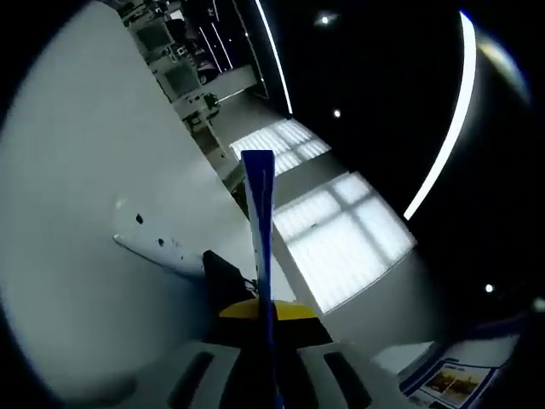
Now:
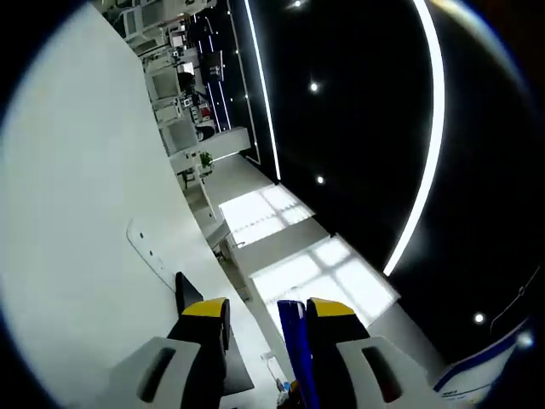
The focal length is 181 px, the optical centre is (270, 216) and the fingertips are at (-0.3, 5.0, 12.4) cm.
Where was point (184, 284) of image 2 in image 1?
[217, 265]
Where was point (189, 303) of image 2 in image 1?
[227, 298]
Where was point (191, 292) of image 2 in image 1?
[228, 275]
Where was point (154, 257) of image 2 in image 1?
[167, 245]
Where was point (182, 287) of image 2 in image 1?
[215, 270]
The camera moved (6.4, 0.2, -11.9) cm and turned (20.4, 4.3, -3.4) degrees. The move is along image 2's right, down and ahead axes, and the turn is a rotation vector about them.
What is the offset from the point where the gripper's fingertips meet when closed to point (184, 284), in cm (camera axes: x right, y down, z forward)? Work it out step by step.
Same point in image 1: (217, 265)
Lens distortion: too large to triangulate
Depth: about 30.3 cm
Right of the camera: about -16.6 cm
Down from the camera: about 13.0 cm
Offset = (right, down, depth) - fingertips = (-16.6, 13.0, 30.3) - (-0.3, 5.0, 12.4) = (-16.3, 8.0, 17.9) cm
Between the fingers? no
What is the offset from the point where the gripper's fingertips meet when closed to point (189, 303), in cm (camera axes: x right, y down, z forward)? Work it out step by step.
Same point in image 1: (227, 298)
Lens distortion: too large to triangulate
Depth: about 27.8 cm
Right of the camera: about -14.8 cm
Down from the camera: about 15.9 cm
Offset = (right, down, depth) - fingertips = (-14.8, 15.9, 27.8) - (-0.3, 5.0, 12.4) = (-14.5, 10.9, 15.4) cm
Between the fingers? no
